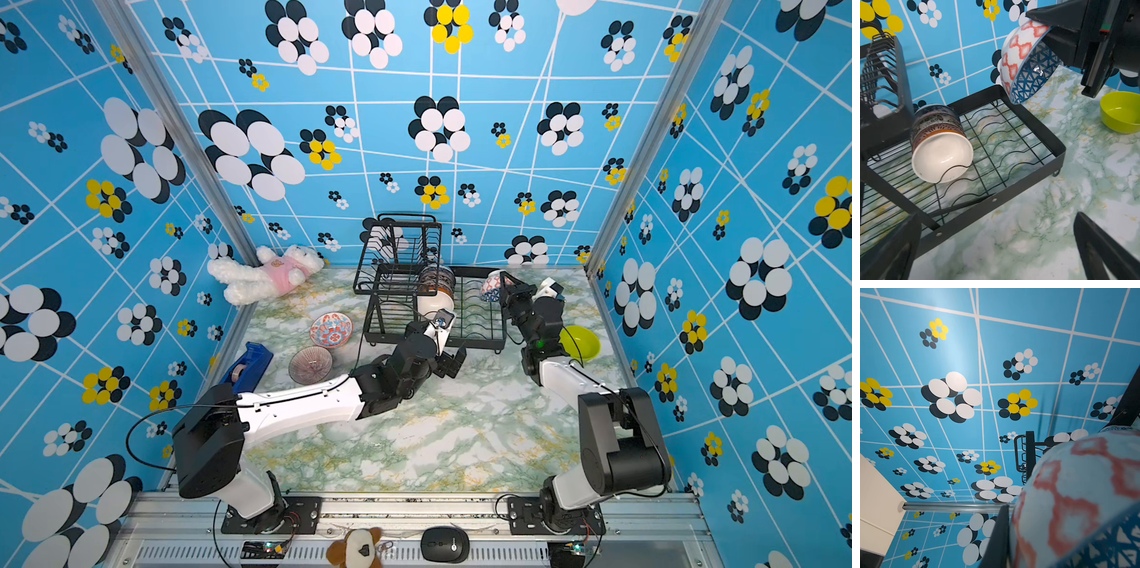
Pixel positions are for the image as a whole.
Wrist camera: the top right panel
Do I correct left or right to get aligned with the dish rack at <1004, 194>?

right

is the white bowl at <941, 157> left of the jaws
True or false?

True

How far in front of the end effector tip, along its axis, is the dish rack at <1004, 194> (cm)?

13

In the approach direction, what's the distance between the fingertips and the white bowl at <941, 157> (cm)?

23

